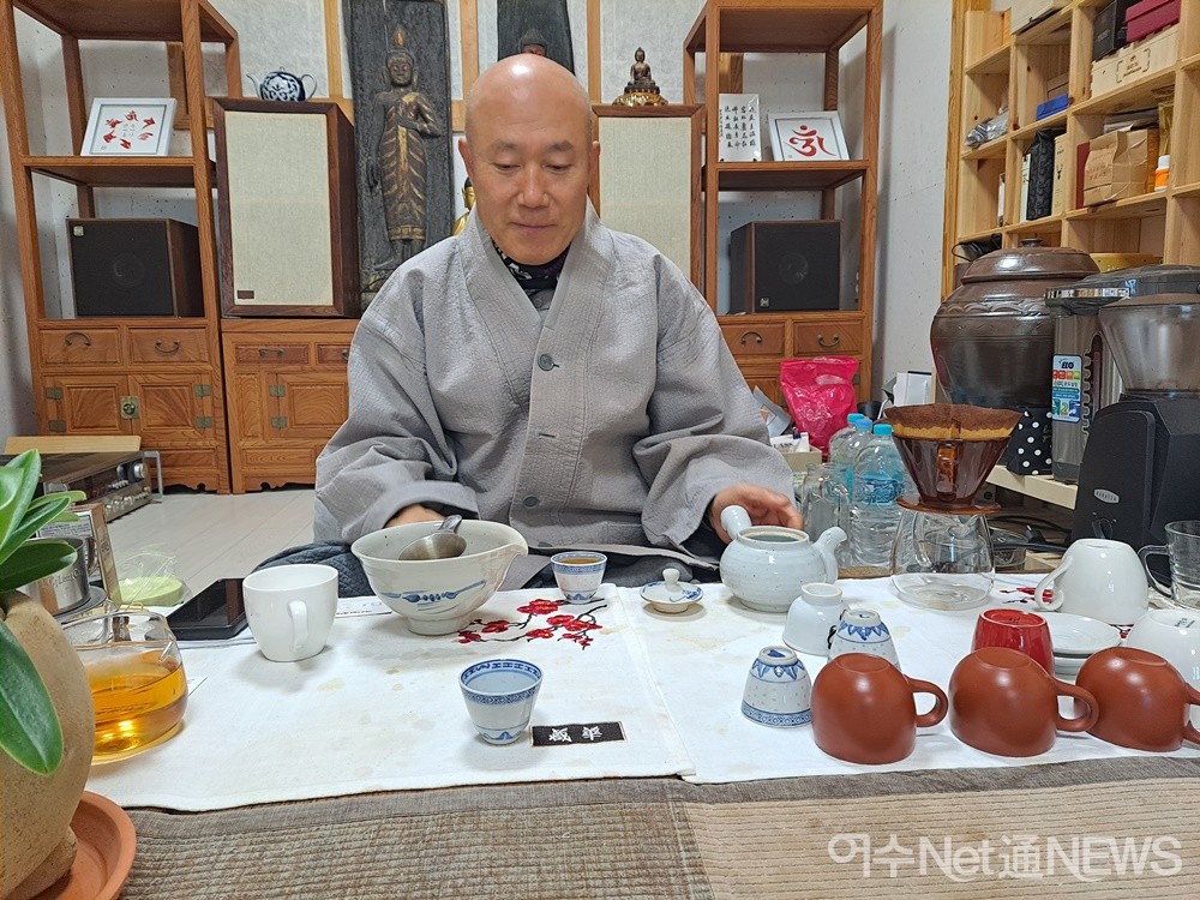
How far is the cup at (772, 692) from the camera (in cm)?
63.7
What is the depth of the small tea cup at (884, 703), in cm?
59.8
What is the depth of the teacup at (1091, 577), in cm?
86.1
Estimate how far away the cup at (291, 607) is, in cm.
76.7
